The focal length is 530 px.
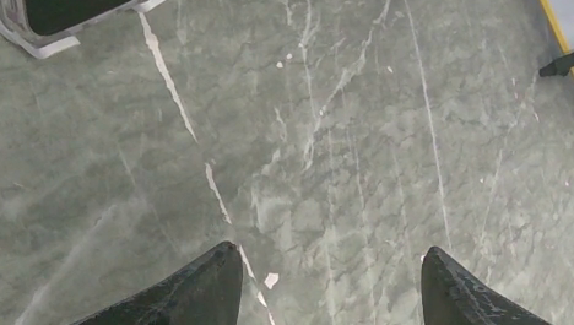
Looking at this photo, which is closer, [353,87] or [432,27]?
[353,87]

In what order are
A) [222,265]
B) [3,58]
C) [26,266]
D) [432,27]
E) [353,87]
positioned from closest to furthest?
[222,265] < [26,266] < [3,58] < [353,87] < [432,27]

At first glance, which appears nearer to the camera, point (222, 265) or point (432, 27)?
point (222, 265)

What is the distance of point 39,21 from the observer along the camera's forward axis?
203 mm

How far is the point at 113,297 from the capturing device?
0.702ft

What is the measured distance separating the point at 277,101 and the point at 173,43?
61mm

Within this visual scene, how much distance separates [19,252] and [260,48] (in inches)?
6.32

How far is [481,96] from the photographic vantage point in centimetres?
41.8

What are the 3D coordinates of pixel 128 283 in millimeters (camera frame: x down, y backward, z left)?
(49, -219, 63)

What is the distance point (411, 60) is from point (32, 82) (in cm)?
24.8

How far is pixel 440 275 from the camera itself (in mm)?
116

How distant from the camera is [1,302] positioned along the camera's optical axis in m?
0.19

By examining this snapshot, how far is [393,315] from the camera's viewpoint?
28.9cm

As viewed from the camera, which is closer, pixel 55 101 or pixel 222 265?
pixel 222 265

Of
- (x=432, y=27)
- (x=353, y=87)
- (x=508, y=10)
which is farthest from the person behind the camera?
(x=508, y=10)

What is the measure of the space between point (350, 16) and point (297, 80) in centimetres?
7.7

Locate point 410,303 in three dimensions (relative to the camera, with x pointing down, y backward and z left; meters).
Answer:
(0.083, -0.300, -0.072)

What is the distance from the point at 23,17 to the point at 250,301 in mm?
144

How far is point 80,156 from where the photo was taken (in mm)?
226

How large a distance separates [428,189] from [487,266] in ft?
0.24

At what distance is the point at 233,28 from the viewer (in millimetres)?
295

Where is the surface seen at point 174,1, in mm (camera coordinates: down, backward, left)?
(-80, -279, 55)

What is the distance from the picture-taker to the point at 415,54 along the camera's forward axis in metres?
0.38
